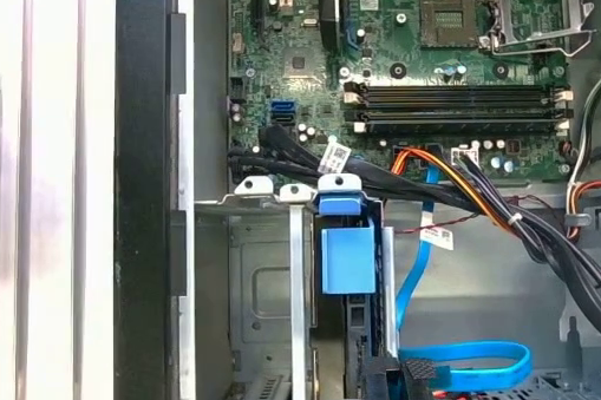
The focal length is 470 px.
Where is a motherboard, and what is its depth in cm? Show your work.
Pixel: (363, 40)
Endpoints: (229, 47), (551, 47)
Size in the image = 551 - 229 = 322 px
Real size ≈ 23.0 cm
Distance = focal length × real size / size in the image = 470 × 23.0 / 322 = 33.6 cm
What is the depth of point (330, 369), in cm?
19.0
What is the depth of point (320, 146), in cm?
32.9
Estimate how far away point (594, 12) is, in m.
0.317
